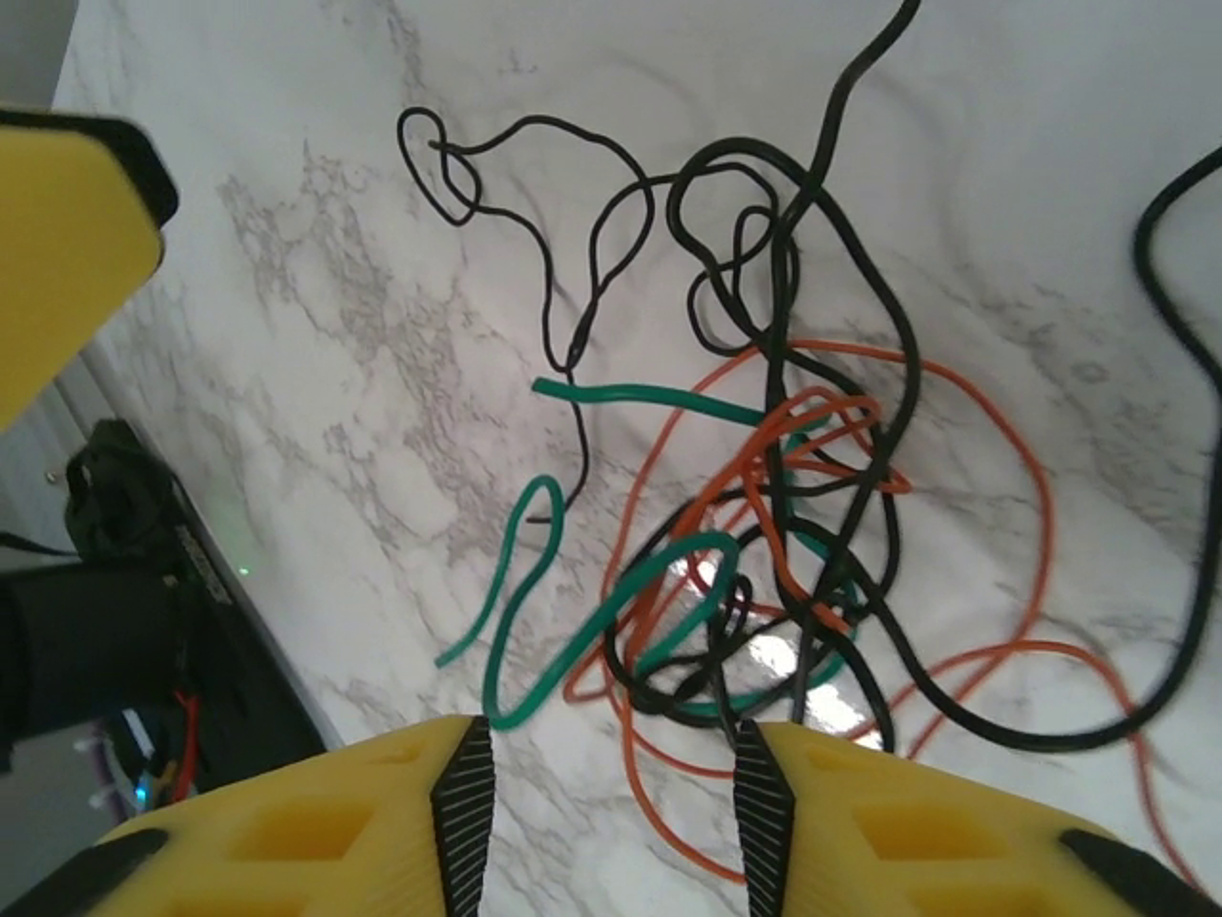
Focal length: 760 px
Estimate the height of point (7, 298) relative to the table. around 13.7 cm
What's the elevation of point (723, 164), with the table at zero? around 0.0 cm
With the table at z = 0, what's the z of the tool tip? around 8.9 cm
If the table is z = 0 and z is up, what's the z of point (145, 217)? around 12.3 cm
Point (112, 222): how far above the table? around 12.7 cm
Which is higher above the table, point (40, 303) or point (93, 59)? point (40, 303)
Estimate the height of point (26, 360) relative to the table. around 13.5 cm
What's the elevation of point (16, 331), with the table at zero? around 13.6 cm
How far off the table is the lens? around 16.6 cm
